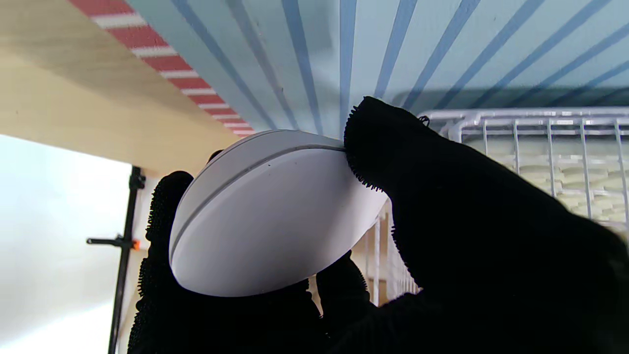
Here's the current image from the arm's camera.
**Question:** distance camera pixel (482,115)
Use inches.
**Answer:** 5.4 inches

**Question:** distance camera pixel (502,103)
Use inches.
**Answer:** 5.9 inches

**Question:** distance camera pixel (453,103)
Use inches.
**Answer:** 6.1 inches

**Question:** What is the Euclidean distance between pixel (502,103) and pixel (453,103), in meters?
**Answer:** 0.026 meters

